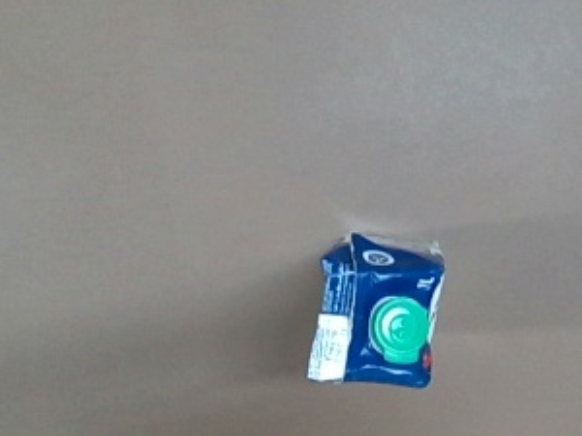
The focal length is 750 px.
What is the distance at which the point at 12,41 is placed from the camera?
0.620m

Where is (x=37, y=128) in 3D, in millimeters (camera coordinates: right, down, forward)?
(-200, -70, 622)

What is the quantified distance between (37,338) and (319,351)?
1.053 ft

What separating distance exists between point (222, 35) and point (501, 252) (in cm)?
27.5

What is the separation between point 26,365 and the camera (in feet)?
2.090

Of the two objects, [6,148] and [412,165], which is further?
[6,148]

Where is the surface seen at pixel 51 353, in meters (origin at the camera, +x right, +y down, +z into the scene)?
(-0.199, 0.114, 0.634)

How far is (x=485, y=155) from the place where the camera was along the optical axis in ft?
1.903

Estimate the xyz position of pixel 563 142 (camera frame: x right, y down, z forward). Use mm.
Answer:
(211, -58, 572)

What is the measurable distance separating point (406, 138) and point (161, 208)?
0.202 metres

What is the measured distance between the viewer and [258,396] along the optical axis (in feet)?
2.017

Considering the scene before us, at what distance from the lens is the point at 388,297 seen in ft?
1.321

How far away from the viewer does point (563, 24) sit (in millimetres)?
567

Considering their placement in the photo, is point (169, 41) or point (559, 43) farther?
point (169, 41)

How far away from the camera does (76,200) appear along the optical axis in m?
0.622

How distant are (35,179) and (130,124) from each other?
9.0 cm

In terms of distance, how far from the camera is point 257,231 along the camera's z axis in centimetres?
60.6

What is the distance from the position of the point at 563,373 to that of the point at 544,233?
0.377 ft

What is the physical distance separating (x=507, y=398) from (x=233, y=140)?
302mm

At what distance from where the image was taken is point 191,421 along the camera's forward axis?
2.046 feet
